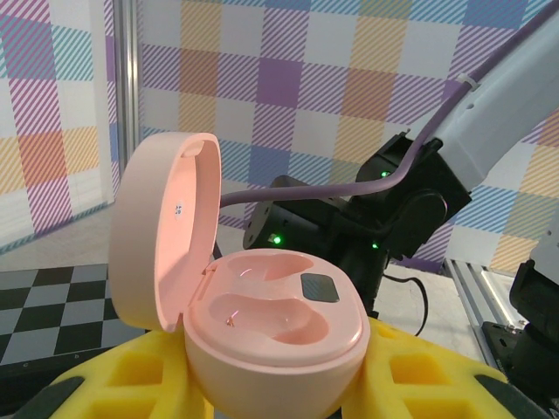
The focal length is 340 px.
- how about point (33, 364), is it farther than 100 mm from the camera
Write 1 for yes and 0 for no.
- 1
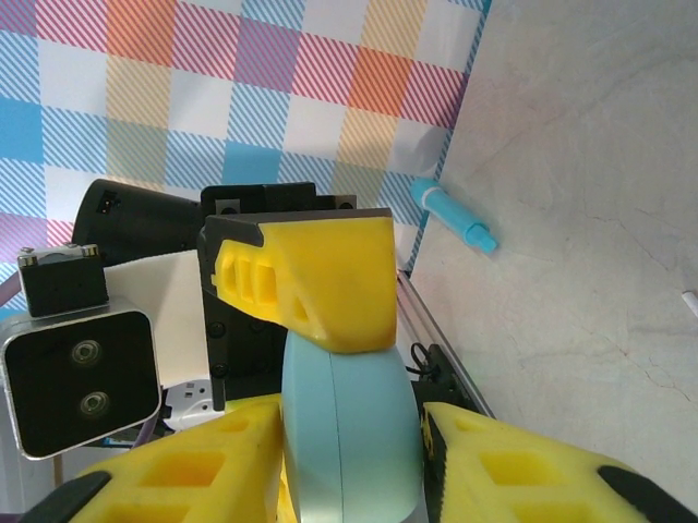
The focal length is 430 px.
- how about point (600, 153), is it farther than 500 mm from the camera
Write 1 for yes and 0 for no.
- 0
